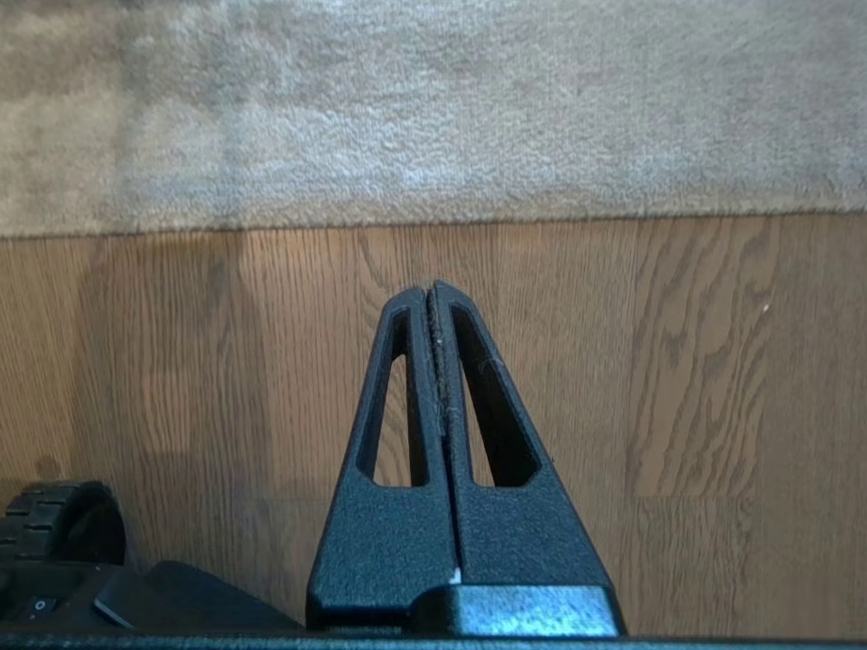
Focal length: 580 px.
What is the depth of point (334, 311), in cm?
54.9
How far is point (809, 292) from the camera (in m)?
0.53
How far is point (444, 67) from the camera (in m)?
0.50
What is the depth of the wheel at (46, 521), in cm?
52.8
